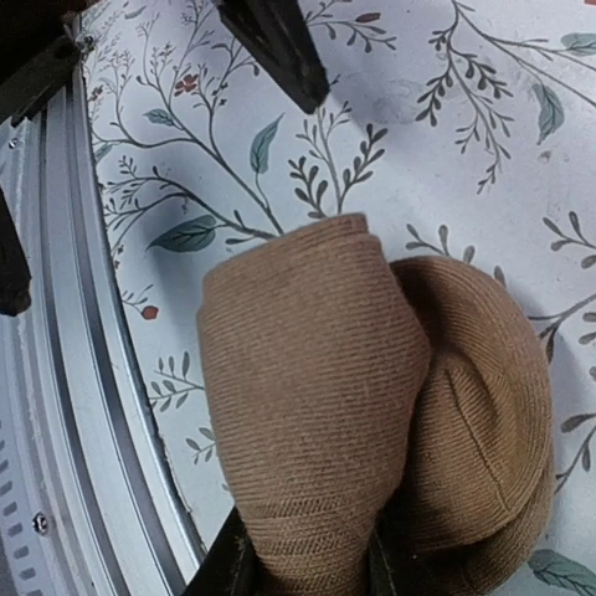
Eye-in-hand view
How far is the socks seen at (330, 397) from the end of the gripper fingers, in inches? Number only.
1.6

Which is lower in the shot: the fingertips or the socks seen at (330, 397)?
the fingertips

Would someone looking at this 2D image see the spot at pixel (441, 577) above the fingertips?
no

